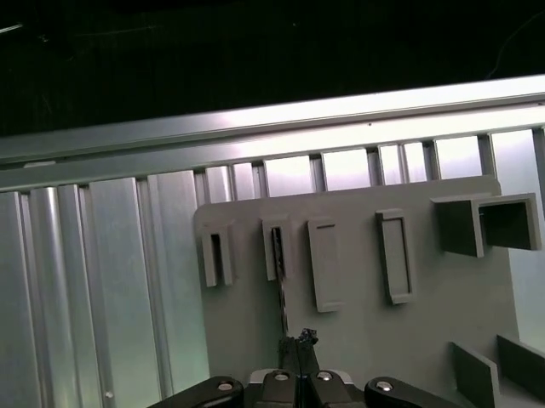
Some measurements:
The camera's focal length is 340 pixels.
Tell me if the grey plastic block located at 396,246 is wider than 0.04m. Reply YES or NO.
NO

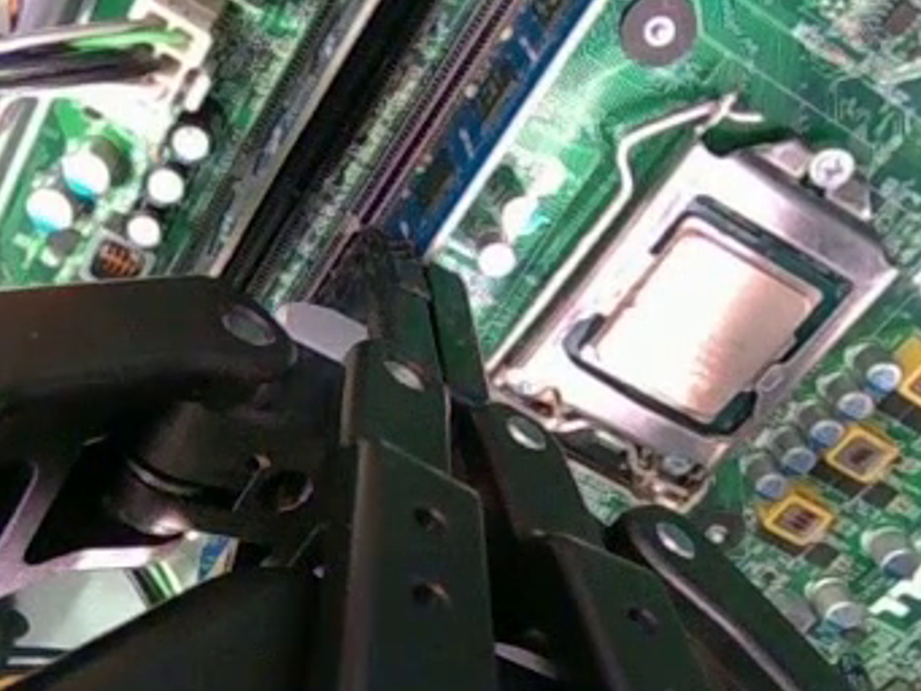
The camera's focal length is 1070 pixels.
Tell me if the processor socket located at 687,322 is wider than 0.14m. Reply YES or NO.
NO

